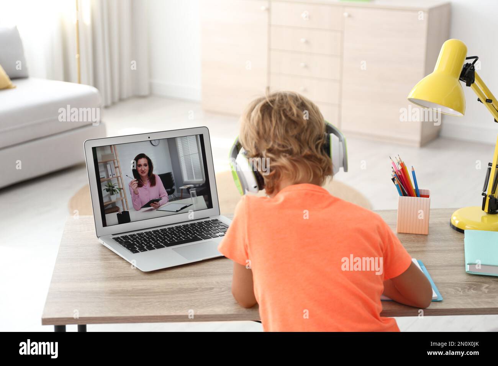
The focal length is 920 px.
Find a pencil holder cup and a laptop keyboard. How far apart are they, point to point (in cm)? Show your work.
Pencil holder cup: at (414, 213), depth: about 222.5 cm
Laptop keyboard: at (172, 235), depth: about 219.6 cm
Difference in the image plane: about 58.5 cm
Depth difference = 222.5 - 219.6 = 2.9 cm
Distance = sqrt(difference in the image plane^2 + depth difference^2) = sqrt(58.5^2 + 2.9^2) = 58.6 cm
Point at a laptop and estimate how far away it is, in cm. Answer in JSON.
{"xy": [141, 205], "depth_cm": 221.6}
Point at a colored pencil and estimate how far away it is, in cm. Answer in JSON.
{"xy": [407, 177], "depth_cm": 226.6}
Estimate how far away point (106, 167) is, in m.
2.19
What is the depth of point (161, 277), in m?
2.02
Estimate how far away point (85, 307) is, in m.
1.90
